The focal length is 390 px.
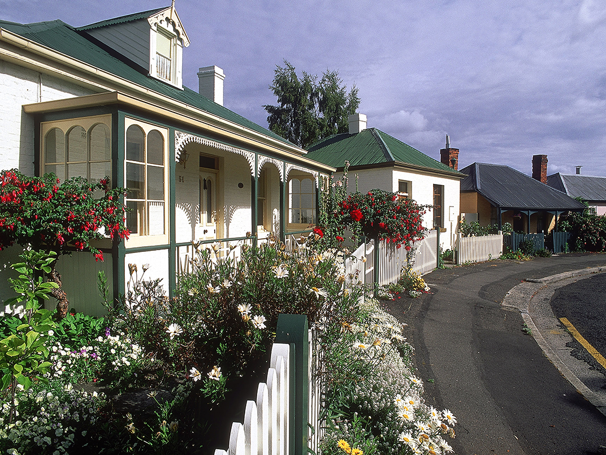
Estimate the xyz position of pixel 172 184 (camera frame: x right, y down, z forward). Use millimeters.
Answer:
(-2125, -708, 6390)

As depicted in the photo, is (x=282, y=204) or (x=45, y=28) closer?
(x=45, y=28)

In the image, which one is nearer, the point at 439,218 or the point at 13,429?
the point at 13,429

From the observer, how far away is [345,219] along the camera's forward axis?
34.5 feet

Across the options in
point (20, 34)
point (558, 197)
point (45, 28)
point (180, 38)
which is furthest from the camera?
point (558, 197)

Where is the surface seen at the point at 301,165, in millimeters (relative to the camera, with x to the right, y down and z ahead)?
(-56, -1934, 12143)

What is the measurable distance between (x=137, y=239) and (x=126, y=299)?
2.40 metres

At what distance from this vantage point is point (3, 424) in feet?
9.78

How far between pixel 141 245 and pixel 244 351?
3.83m

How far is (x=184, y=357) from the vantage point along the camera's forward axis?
294 cm

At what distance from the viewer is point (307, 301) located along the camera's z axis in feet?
9.44

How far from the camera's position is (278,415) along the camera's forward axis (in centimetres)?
207

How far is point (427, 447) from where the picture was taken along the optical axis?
2.94 m

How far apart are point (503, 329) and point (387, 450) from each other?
5.54 m

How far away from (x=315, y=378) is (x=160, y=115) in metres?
5.09

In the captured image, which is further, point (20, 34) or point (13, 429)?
point (20, 34)

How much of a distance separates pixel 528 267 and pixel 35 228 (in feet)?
56.2

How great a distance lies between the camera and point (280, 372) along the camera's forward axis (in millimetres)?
2018

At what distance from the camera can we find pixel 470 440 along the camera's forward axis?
3.80 metres

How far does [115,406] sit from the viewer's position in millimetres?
3565

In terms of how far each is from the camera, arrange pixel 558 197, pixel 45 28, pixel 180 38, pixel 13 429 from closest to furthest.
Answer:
pixel 13 429
pixel 45 28
pixel 180 38
pixel 558 197

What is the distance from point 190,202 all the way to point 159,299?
642 cm

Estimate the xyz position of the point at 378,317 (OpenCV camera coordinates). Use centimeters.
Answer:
(95, 112, 485)
